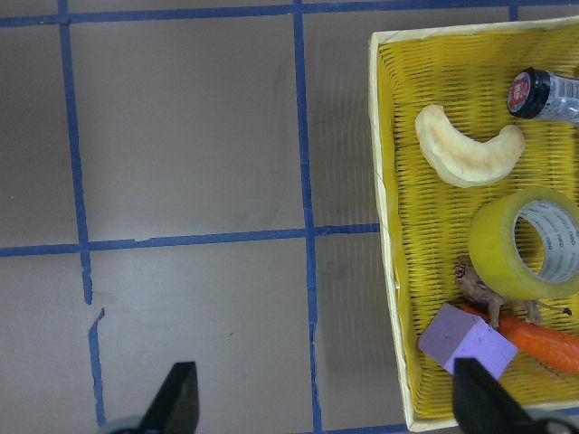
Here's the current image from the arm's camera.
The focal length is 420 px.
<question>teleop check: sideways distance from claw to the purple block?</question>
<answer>0.149 meters right</answer>
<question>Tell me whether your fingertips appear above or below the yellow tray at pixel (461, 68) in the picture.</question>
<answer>below</answer>
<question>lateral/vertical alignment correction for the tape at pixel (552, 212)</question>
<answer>0.250 meters right, then 0.035 meters up</answer>
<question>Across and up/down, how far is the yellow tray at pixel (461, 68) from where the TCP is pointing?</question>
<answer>0.164 meters right, then 0.185 meters up</answer>
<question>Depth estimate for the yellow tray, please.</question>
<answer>0.440 meters</answer>
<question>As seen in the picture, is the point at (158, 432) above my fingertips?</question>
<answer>no</answer>
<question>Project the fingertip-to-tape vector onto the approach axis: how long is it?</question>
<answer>0.271 meters</answer>
